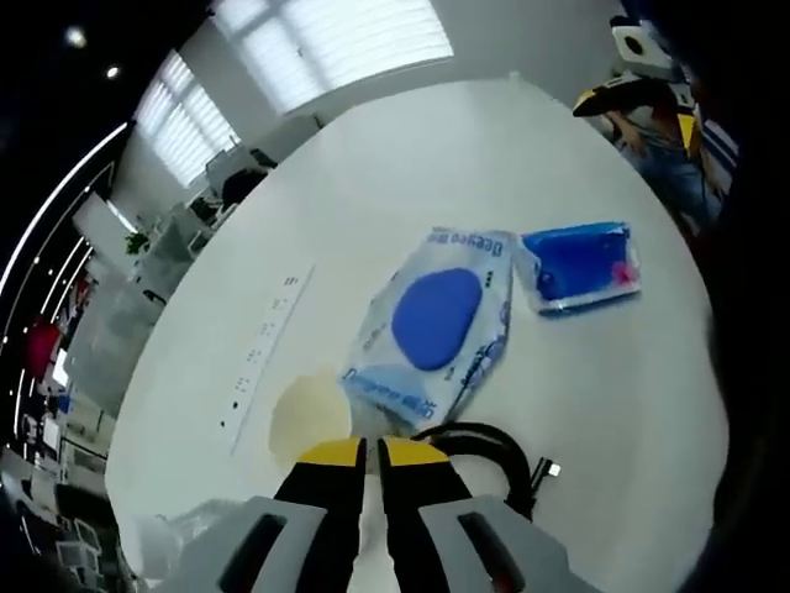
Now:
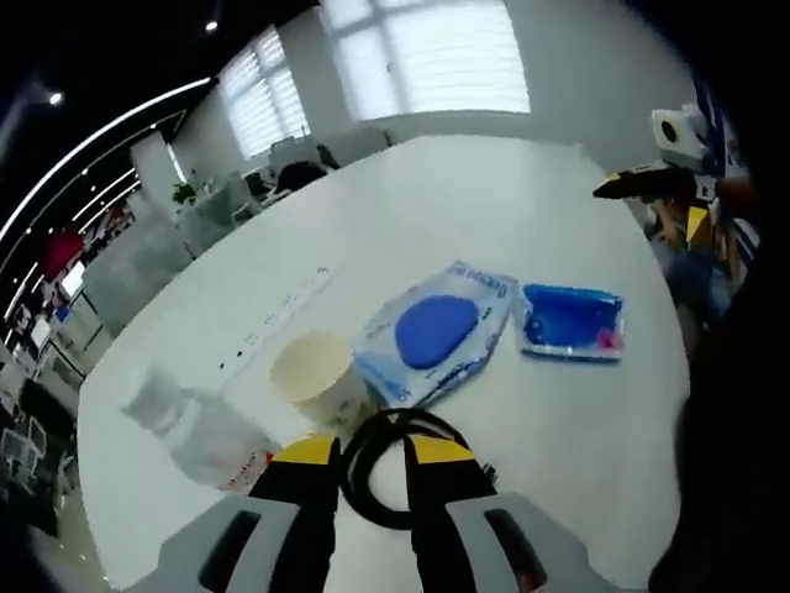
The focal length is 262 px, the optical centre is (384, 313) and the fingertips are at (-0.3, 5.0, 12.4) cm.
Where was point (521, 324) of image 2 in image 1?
[532, 282]
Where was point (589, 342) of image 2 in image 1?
[606, 282]
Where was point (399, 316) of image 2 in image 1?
[392, 313]
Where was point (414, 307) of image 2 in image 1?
[405, 296]
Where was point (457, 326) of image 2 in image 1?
[461, 305]
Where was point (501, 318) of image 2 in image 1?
[506, 281]
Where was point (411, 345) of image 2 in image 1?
[417, 344]
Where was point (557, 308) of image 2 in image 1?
[564, 253]
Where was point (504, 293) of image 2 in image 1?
[500, 251]
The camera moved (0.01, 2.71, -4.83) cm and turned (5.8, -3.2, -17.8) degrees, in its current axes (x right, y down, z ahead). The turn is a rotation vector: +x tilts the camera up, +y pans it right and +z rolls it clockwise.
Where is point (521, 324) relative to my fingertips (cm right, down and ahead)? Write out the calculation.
Same point in image 1: (532, 282)
Lens distortion: large, but it mostly cancels out here
Corrected for the turn = (532, 282) rotated by (-5.8, 3.2, 17.8) degrees = (550, 358)
Parallax in y = 358 - 324 = 34 px
Pixels from centre = 358 - 313 = 45 px
Depth = (focal length · move down - pixels from centre · move ahead) / parallax = (262 · 2.71 - 45 · (-4.83)) / 34 = (710.02 - (-217.35)) / 34 = 927.37 / 34 = 27.3 cm
Right of the camera ≈ 15.8 cm
Down from the camera ≈ 1.3 cm
Offset = (right, down, depth) - fingertips = (15.8, 1.3, 27.3) - (-0.3, 5.0, 12.4) = (16.1, -3.7, 14.9) cm
If I closed now, would that point be between the fingertips? no
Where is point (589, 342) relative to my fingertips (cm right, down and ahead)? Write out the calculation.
Same point in image 1: (606, 282)
Lens distortion: too large to triangulate
Estimated depth ≈ 22.1 cm
Right of the camera ≈ 22.5 cm
Down from the camera ≈ 3.3 cm
Offset = (right, down, depth) - fingertips = (22.5, 3.3, 22.1) - (-0.3, 5.0, 12.4) = (22.8, -1.7, 9.7) cm
If I closed now, would that point be between the fingertips? no
